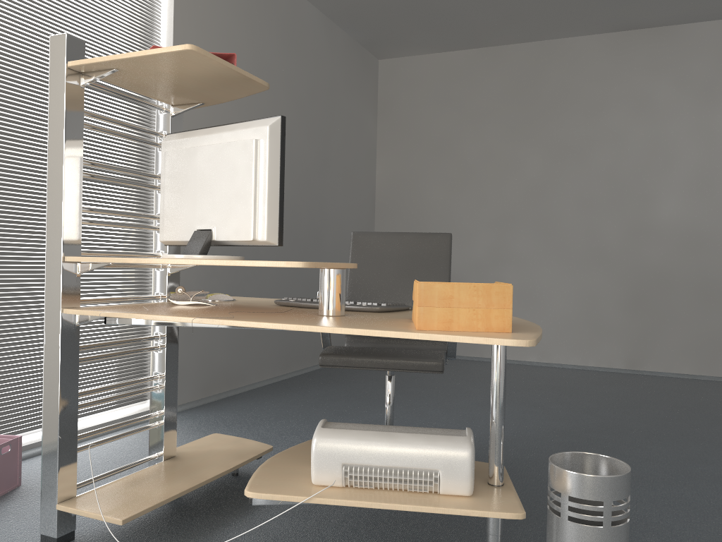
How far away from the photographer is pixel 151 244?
356cm

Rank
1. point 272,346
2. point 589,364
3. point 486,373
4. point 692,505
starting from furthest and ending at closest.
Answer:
point 589,364, point 486,373, point 272,346, point 692,505

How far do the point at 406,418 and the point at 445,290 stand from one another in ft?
7.55

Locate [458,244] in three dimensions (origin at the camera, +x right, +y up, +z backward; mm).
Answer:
(948, 257, -6073)

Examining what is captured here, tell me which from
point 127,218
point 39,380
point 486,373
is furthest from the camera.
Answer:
point 486,373

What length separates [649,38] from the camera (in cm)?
541

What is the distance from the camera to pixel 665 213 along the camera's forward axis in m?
5.35

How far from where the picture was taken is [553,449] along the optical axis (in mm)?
3072

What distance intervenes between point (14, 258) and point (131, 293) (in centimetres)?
73

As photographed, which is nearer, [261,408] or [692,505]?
[692,505]

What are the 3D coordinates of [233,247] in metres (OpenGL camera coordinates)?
(-0.85, 0.16, -4.16)

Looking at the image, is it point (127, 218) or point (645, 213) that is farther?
point (645, 213)

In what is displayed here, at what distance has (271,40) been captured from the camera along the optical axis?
14.8 feet

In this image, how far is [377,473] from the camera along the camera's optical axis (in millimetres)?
1682

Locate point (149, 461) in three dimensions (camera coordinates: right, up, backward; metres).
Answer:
(-0.80, -0.72, -2.36)

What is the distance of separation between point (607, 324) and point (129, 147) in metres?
4.21

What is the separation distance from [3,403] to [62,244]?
1.26 meters

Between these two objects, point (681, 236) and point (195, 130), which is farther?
point (681, 236)

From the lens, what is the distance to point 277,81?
15.2 feet

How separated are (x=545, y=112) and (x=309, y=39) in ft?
7.40

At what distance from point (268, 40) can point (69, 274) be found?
10.1ft

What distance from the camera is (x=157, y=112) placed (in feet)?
7.70

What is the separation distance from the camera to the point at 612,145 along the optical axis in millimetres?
5523
